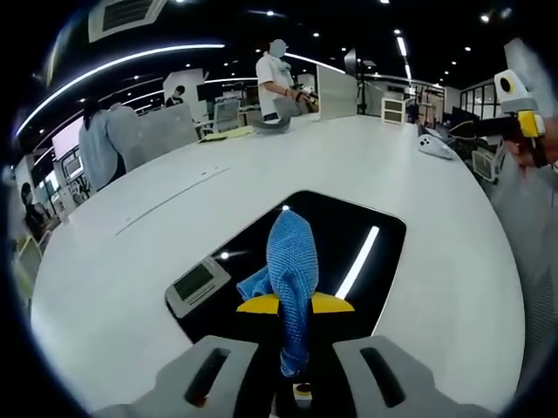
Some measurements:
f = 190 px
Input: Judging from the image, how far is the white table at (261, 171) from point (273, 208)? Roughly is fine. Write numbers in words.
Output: sixteen centimetres
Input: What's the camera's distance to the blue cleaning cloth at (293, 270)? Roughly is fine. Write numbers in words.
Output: eleven centimetres
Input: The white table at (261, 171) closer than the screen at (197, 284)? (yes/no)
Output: no
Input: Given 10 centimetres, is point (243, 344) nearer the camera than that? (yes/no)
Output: yes
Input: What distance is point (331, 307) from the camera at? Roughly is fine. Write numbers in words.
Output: eight centimetres
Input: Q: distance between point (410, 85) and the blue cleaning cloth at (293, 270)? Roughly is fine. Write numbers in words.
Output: seven hundred twenty-seven centimetres
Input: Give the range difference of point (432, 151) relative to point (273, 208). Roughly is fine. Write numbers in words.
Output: twenty-one centimetres
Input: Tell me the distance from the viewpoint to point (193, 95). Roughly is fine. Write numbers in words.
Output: four hundred fifty-three centimetres
